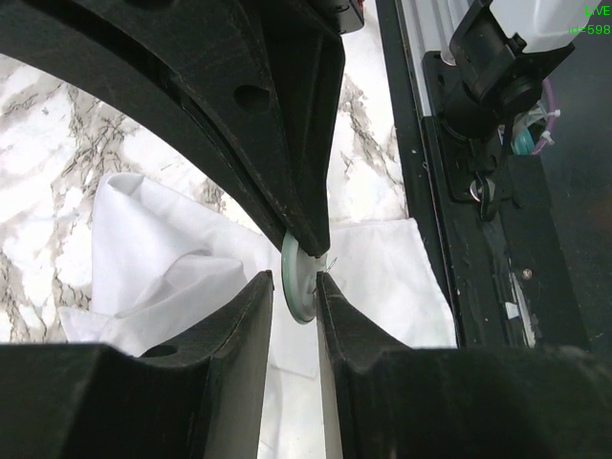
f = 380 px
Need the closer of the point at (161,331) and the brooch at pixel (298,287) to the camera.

the brooch at pixel (298,287)

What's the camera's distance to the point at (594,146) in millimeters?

roughly 437 mm

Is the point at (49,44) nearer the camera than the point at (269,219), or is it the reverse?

the point at (49,44)

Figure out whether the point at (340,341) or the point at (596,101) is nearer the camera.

the point at (340,341)

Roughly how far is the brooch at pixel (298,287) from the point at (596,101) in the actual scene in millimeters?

roughly 515 mm

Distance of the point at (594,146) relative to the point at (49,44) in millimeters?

roughly 538 mm

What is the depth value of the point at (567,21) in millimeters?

roughly 266 mm

